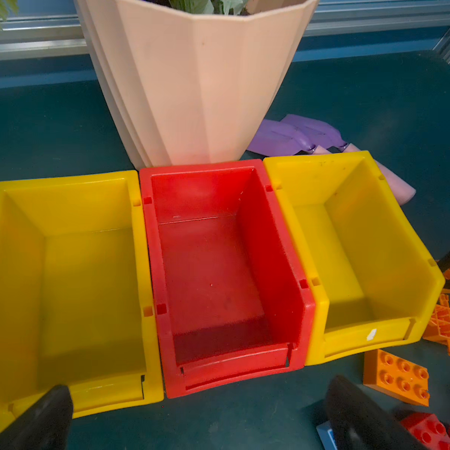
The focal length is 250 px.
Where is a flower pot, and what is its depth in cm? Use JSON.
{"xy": [191, 72], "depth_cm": 17.4}
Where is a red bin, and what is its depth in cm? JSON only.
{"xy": [233, 297], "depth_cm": 26.6}
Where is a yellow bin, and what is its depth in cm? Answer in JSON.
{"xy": [61, 322], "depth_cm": 24.1}
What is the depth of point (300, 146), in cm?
33.4
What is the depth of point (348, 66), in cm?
46.7
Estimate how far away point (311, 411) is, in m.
0.233
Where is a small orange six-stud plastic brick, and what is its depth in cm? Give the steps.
Position in the image: (396, 377)
Opposite edges: (390, 395), (404, 359)
Apparent size = √((404 − 390)² + (395 − 359)²) = 39 px
Real size ≈ 3.4 cm
Distance from the camera = focal length × real size ÷ apparent size = 250 × 3.4 ÷ 39 = 21.8 cm
